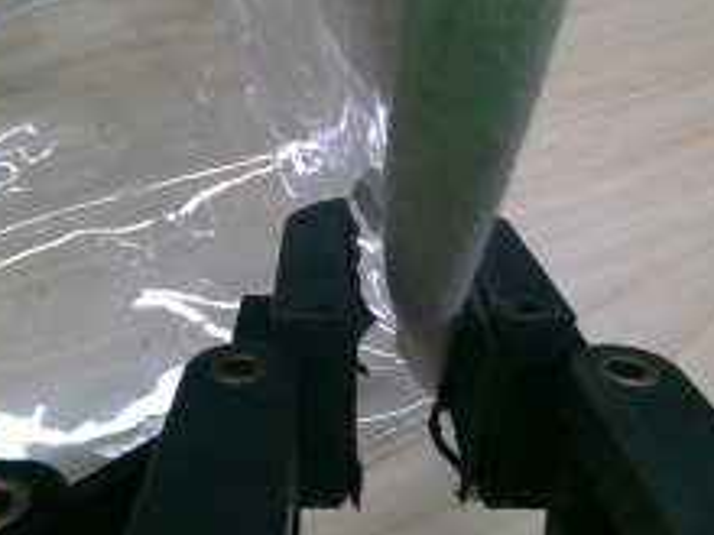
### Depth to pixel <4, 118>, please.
I'd say 22.0 cm.

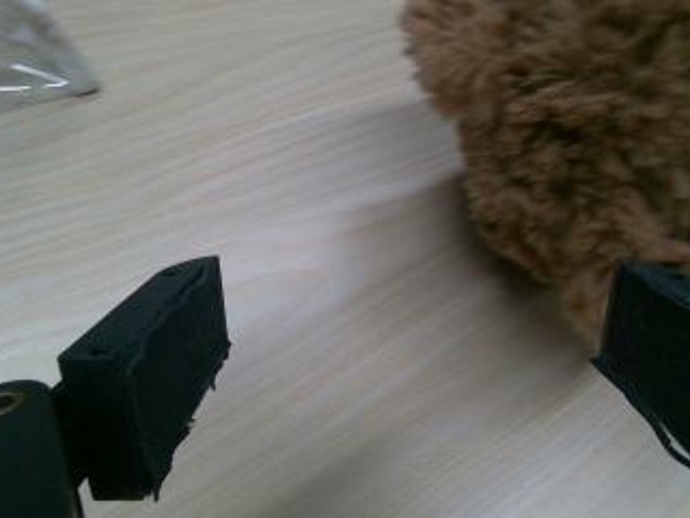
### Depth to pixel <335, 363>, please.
I'd say 16.3 cm.

